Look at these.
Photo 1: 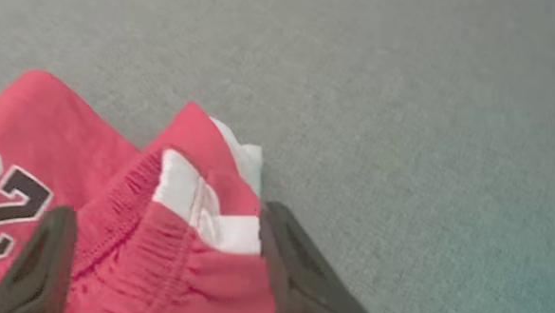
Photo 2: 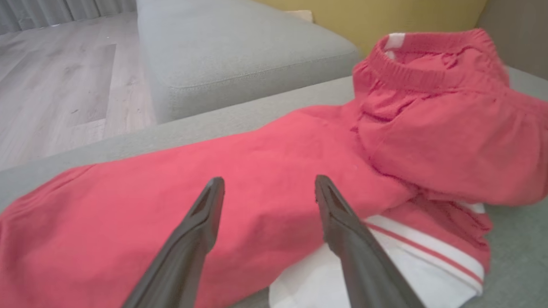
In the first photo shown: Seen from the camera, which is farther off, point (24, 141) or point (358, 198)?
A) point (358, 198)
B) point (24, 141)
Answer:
A)
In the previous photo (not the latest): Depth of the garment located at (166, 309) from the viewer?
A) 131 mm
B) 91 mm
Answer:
A)
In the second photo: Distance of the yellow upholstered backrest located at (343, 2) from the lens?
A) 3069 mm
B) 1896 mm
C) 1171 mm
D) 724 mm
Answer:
D)
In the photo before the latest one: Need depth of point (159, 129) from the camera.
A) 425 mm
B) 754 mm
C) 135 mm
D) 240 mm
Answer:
D)
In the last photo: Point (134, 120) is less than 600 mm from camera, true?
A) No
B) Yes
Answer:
A)
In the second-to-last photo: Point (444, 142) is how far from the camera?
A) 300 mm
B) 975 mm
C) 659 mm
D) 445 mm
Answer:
A)
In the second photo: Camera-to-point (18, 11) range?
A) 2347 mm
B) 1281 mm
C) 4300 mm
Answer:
A)
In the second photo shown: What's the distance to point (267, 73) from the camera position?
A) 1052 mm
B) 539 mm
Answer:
B)
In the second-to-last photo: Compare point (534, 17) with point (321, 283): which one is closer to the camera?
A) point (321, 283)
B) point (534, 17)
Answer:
A)
